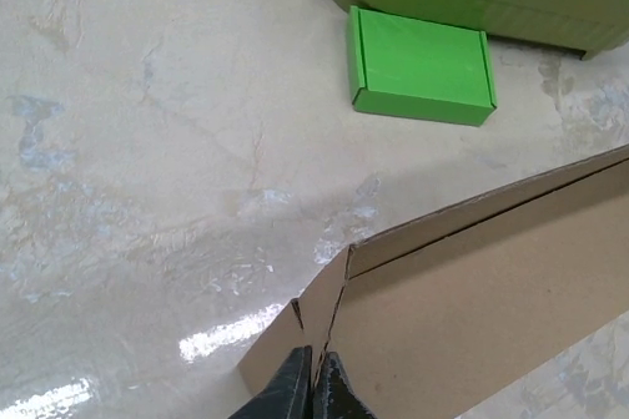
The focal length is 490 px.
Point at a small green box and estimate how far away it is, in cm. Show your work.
Position in the image: (413, 69)
Edges: (415, 117), (427, 23)
Span in the image = √((427 − 415)² + (117 − 23)²) = 95 px
Actual span ≈ 8.7 cm
Distance = focal length × actual span ÷ span in the image = 490 × 8.7 ÷ 95 = 44.9 cm
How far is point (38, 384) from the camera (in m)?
0.290
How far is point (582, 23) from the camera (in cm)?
44.4
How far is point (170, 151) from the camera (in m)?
0.352
